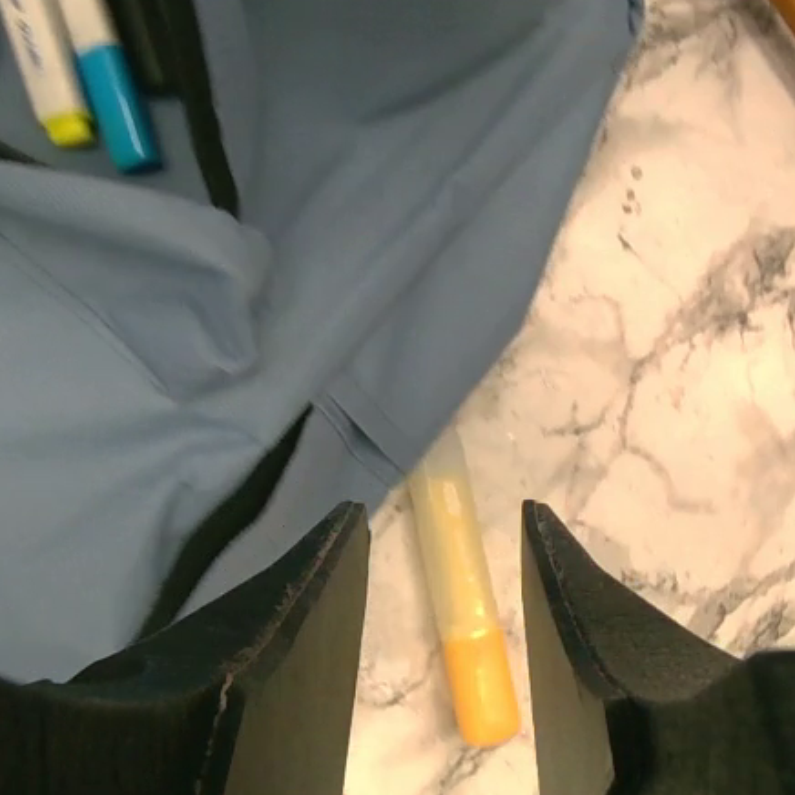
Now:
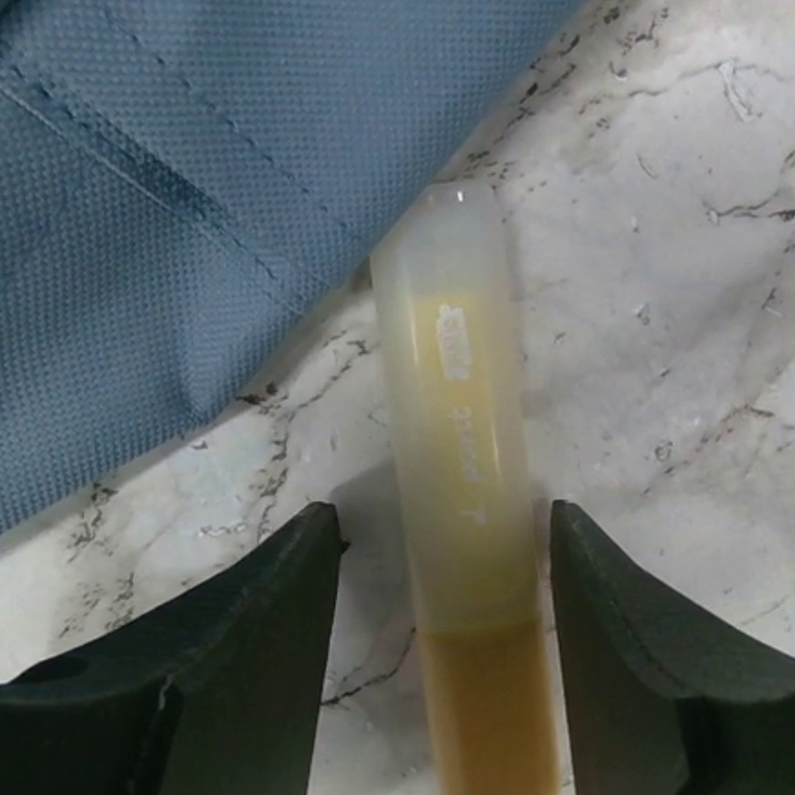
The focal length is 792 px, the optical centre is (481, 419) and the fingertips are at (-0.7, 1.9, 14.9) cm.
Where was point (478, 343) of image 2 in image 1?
[461, 500]
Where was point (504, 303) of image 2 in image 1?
[466, 482]
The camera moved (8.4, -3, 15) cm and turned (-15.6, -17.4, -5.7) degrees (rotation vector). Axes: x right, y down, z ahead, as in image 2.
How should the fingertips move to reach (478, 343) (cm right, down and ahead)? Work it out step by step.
Same point in image 1: (461, 500)
Lens distortion: small
Without the rotation = (461, 500) rotated by (15.6, 17.4, 5.7) degrees = (712, 290)
Disparity in x = 712 - 478 = 234 px
Pixels from centre = 712 - 481 = 231 px
Depth = (focal length · move right - pixels from centre · move ahead) / disparity = (792 · 8.4 - 231 · 15) / 234 = (6652.8 - 3465) / 234 = 3187.8 / 234 = 13.6 cm
Right of the camera = (x - centre x) · depth / focal length = (478 - 481) · 13.6 / 792 = -0.1 cm
Down from the camera = (y - centre y) · depth / focal length = (343 - 419) · 13.6 / 792 = -1.3 cm
From the fingertips = (right, down, depth) - fingertips = (-0.1, -1.3, 13.6) - (-0.7, 1.9, 14.9) = (0.6, -3.2, -1.3) cm
Between the fingers? no
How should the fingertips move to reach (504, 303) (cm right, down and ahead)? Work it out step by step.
Same point in image 1: (466, 482)
Lens distortion: small
Without the rotation = (466, 482) rotated by (15.6, 17.4, 5.7) degrees = (720, 272)
Disparity in x = 720 - 504 = 216 px
Pixels from centre = 720 - 481 = 239 px
Depth = (focal length · move right - pixels from centre · move ahead) / disparity = (792 · 8.4 - 239 · 15) / 216 = (6652.8 - 3585) / 216 = 3067.8 / 216 = 14.2 cm
Right of the camera = (x - centre x) · depth / focal length = (504 - 481) · 14.2 / 792 = 0.4 cm
Down from the camera = (y - centre y) · depth / focal length = (303 - 419) · 14.2 / 792 = -2.1 cm
From the fingertips = (right, down, depth) - fingertips = (0.4, -2.1, 14.2) - (-0.7, 1.9, 14.9) = (1.1, -4.0, -0.7) cm
Between the fingers? no
